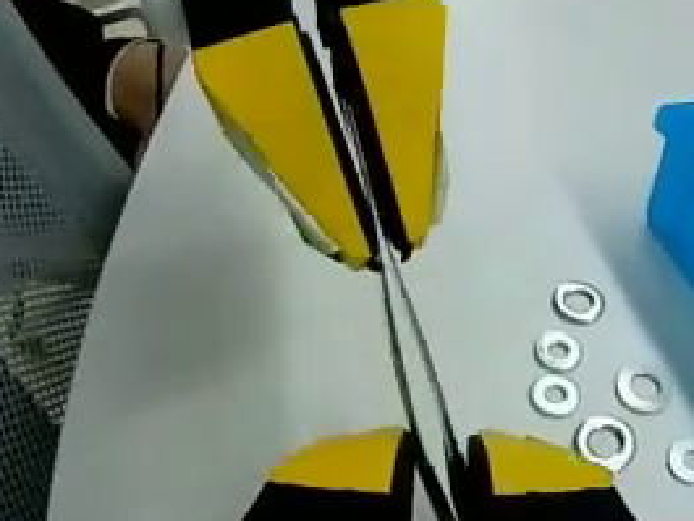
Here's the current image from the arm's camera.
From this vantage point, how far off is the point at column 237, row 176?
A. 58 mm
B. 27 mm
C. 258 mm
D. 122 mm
C
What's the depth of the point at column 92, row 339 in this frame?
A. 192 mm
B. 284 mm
A
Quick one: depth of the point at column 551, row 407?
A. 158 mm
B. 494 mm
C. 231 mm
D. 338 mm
A
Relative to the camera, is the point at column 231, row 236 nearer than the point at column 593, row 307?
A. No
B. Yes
A
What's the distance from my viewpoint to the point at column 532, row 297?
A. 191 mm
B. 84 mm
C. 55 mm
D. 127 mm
A
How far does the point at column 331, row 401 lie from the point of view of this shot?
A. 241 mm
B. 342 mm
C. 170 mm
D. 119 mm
C
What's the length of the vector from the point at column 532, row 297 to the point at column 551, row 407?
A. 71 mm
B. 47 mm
B
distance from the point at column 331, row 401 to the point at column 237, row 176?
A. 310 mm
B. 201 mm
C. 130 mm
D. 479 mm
C
